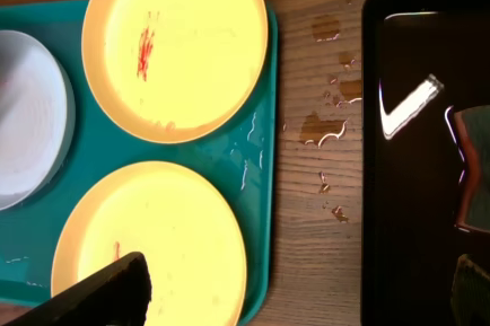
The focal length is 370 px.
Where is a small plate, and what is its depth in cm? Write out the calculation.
Position in the image: (7, 114)
Edge pixels: (7, 31), (7, 206)
Size in pixels = 206 - 31 = 175 px
Actual size ≈ 18.4 cm
Distance = focal length * actual size / size in pixels = 370 * 18.4 / 175 = 38.9 cm
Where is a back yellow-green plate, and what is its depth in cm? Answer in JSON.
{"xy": [152, 210], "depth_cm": 33.4}
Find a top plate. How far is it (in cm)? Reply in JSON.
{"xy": [175, 29], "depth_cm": 34.2}
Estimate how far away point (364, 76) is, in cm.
29.2
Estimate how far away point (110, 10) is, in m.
0.345
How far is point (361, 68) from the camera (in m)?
0.286
